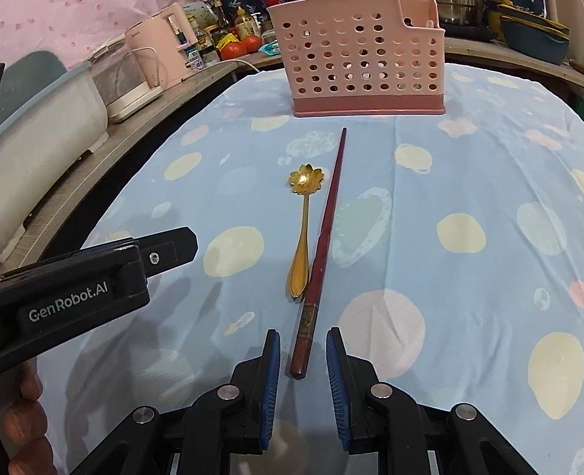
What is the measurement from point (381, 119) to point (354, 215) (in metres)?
0.150

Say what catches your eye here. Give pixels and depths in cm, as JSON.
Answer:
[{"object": "perforated pink plastic caddy", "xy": [363, 56], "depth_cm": 24.7}]

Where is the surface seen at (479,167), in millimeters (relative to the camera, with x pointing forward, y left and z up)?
(191, -154, 63)

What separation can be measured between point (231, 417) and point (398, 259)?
0.416 ft

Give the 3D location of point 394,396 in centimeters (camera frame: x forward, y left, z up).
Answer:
(6.7, -3.0, -4.5)

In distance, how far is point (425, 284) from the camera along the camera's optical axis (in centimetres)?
14.1

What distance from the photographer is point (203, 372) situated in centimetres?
13.9

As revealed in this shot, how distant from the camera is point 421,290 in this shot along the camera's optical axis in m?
0.139

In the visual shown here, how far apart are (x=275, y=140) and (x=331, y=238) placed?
16.0 cm

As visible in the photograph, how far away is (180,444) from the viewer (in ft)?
0.192

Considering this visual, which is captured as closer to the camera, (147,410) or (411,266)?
(147,410)

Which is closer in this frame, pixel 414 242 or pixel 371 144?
pixel 414 242

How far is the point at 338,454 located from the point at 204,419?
0.239 ft

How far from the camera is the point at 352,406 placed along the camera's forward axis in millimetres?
68

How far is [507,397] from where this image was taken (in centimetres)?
8.6

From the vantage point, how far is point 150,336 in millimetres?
164

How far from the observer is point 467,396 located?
9.5 cm

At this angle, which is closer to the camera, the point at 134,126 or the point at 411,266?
the point at 411,266
